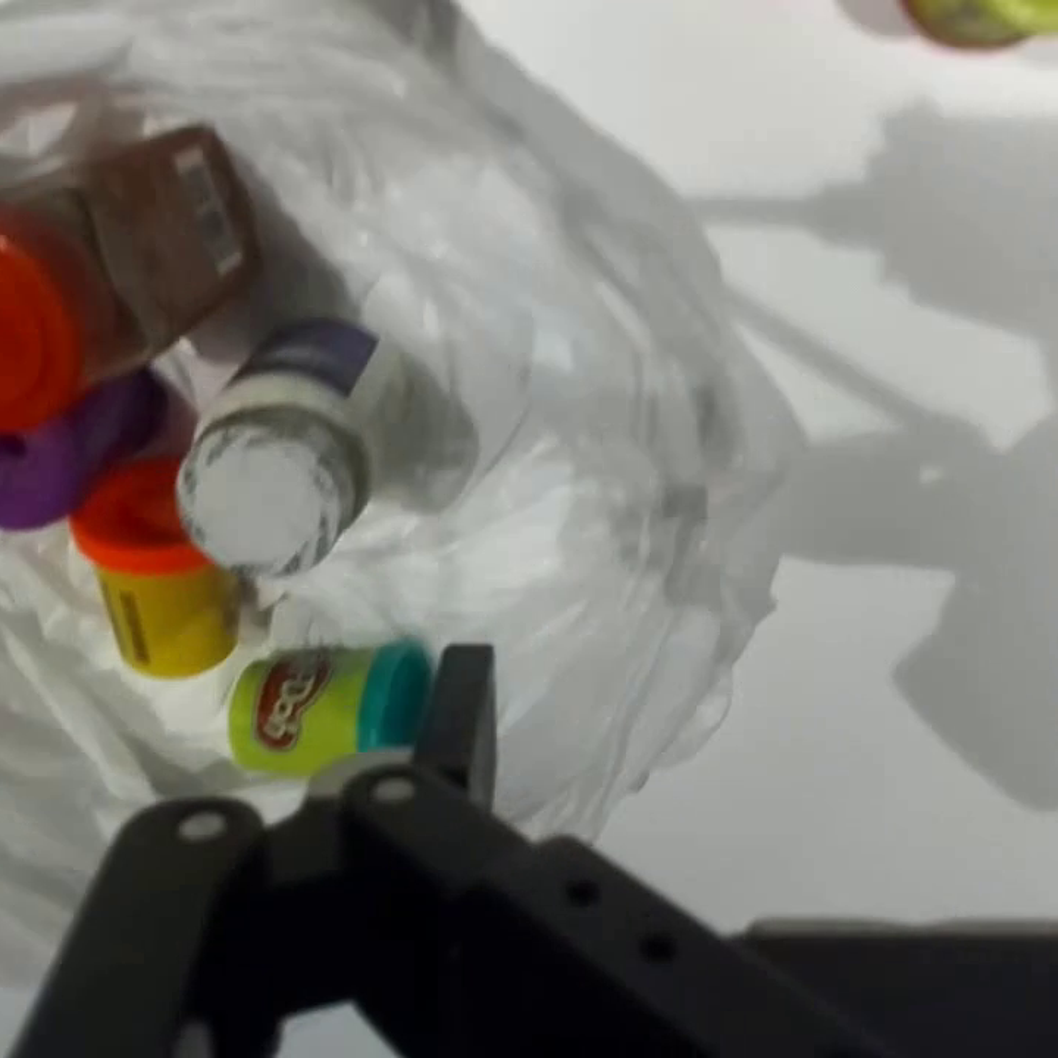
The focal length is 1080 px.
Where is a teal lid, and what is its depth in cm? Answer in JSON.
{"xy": [393, 710], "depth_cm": 34.1}
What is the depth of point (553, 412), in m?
0.321
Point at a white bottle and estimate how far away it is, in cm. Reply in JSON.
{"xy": [281, 468], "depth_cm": 25.3}
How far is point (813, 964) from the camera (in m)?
0.092
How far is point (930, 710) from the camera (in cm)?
38.8
